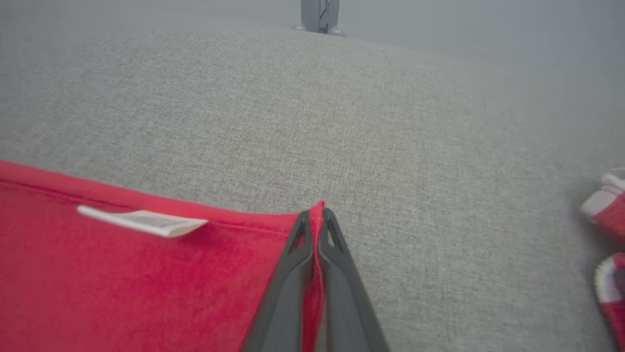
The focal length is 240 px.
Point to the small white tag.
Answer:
[144, 221]

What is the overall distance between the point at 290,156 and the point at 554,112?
0.210m

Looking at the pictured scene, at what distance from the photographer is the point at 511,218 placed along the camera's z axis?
0.384 ft

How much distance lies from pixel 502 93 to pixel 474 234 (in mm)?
144

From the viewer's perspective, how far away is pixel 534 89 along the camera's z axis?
0.198 metres

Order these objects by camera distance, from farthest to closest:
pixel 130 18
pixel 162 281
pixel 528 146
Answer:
pixel 130 18 > pixel 528 146 > pixel 162 281

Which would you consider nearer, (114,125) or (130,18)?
(114,125)

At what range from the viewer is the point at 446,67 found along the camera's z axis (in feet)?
0.680

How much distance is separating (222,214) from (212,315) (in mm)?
39

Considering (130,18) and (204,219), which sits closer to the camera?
(204,219)

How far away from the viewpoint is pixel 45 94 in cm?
14.7

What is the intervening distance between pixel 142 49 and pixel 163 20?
0.233ft

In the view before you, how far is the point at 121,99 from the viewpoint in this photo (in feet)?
0.485

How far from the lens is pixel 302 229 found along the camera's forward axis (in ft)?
0.289

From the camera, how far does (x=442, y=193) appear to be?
0.401ft

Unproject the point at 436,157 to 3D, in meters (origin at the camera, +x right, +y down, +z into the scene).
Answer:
(0.072, -0.010, 0.137)

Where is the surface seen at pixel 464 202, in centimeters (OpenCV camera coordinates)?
(7.7, 1.4, 12.1)

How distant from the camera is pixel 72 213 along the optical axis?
4.02 inches
